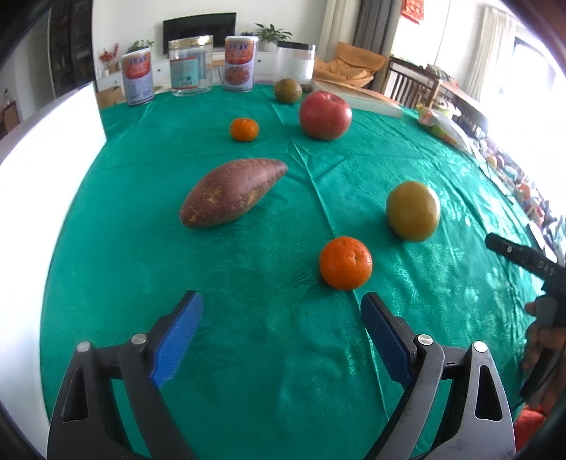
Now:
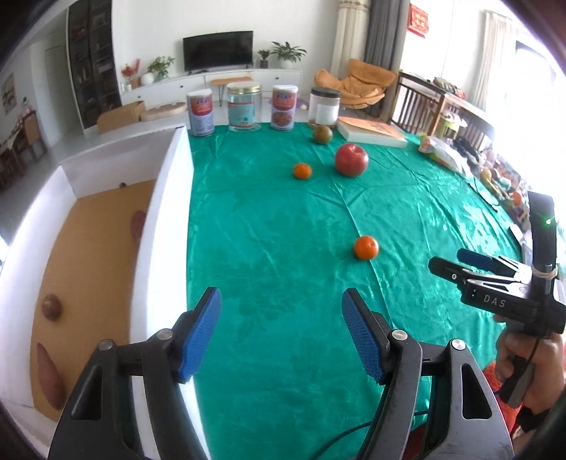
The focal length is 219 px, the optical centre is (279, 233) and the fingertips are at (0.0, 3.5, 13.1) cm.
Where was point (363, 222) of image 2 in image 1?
[342, 209]
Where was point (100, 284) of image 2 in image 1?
out of view
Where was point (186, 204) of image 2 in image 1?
[75, 185]
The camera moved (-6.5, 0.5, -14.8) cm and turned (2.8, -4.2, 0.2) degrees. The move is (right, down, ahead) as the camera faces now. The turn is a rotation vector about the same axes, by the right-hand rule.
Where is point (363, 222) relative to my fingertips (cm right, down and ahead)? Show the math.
Match in image 1: (342, 209)
Lens distortion: small
Without the rotation = (342, 209) rotated by (-2.8, 4.2, -0.2) degrees = (359, 219)
Parallax in x = 359 - 363 = -4 px, too small to triangulate
Depth by eye ≈ 32.3 cm
Right of the camera ≈ 13.0 cm
Down from the camera ≈ -1.7 cm
From the fingertips = (right, down, depth) - fingertips = (13.0, -1.7, 32.3) - (0.0, 3.5, 13.1) = (13.0, -5.2, 19.2) cm
Is that point where the fingertips would close? no
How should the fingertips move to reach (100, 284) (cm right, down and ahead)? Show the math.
Match in image 1: out of view, so can't triangulate
Depth by eye ≈ 21.3 cm
Right of the camera ≈ -24.0 cm
Down from the camera ≈ 6.8 cm
From the fingertips = (right, down, depth) - fingertips = (-24.0, 6.8, 21.3) - (0.0, 3.5, 13.1) = (-24.0, 3.3, 8.2) cm
Is that point where the fingertips would close? no
